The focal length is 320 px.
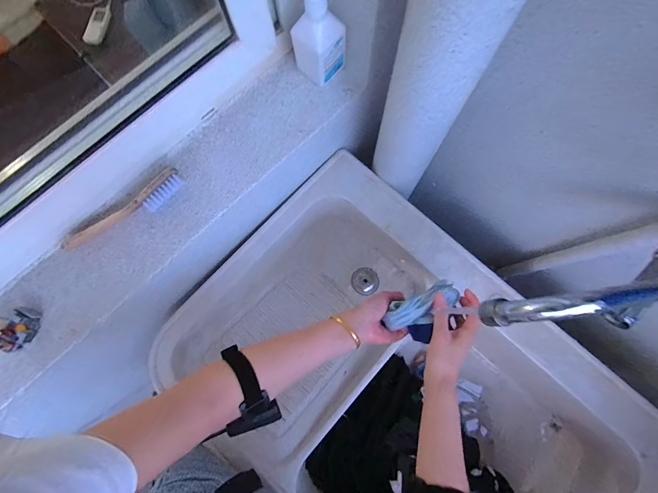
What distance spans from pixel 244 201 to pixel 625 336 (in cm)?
90.0

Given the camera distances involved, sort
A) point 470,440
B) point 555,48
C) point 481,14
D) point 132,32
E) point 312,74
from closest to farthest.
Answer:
point 481,14 → point 555,48 → point 312,74 → point 470,440 → point 132,32

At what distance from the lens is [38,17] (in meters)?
1.13

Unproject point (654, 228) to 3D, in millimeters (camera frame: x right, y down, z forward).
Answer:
(427, -24, 426)

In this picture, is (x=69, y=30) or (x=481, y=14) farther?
(x=69, y=30)

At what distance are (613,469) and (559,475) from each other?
10.9cm

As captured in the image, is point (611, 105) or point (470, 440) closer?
point (611, 105)

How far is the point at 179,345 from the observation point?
62.8 centimetres

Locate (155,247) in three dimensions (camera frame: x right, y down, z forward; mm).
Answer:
(-277, 2, 518)

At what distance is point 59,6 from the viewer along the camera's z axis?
45.38 inches

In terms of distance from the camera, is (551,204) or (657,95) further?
(551,204)

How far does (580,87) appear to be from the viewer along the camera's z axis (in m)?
0.40

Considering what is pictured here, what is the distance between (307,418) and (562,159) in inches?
24.72

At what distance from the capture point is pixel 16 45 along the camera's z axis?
114.2 centimetres

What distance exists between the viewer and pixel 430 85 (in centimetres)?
38.5

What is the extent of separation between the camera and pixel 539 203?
22.62 inches

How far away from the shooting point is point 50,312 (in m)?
0.50

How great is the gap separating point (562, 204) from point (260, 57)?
55.5 centimetres

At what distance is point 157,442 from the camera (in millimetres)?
290

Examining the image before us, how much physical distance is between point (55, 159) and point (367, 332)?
49.3 cm

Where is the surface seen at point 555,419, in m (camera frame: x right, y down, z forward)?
(0.505, 0.386, 0.723)

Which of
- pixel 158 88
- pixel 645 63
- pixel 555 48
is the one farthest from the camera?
pixel 158 88

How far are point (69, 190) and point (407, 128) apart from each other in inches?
19.41
